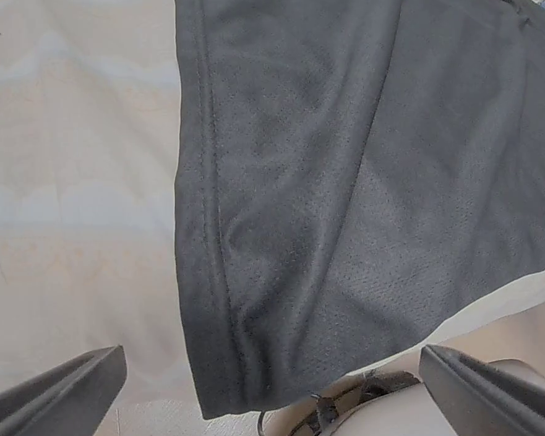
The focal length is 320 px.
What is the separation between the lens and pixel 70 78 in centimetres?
12.7

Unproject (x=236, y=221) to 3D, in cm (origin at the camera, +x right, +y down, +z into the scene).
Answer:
(-1.3, 0.1, 12.0)

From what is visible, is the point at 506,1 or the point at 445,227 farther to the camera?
the point at 506,1

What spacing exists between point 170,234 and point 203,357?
0.150 feet

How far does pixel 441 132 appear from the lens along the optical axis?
0.557 ft

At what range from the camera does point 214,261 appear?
0.369 feet

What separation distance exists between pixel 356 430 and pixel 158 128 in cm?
30.3

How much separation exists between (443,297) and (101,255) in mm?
146

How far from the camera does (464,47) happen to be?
219 mm

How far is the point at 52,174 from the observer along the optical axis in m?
0.108

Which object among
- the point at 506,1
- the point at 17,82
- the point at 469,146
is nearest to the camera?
the point at 17,82

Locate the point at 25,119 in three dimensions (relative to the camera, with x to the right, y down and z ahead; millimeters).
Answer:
(-108, -42, 114)

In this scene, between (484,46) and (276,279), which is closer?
(276,279)

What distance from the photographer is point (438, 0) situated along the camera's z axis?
0.252 meters

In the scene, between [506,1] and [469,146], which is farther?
[506,1]

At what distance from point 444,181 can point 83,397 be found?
0.176 meters

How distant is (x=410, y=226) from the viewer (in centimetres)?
14.3

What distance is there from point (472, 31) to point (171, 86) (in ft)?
0.920

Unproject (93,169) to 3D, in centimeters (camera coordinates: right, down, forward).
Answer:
(-6.8, -1.8, 11.1)

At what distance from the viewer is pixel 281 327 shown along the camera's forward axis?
11.9cm

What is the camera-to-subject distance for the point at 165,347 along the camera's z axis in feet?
0.381

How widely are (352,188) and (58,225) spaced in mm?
119

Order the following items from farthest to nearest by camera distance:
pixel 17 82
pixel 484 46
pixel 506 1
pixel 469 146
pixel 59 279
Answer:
pixel 506 1
pixel 484 46
pixel 469 146
pixel 17 82
pixel 59 279
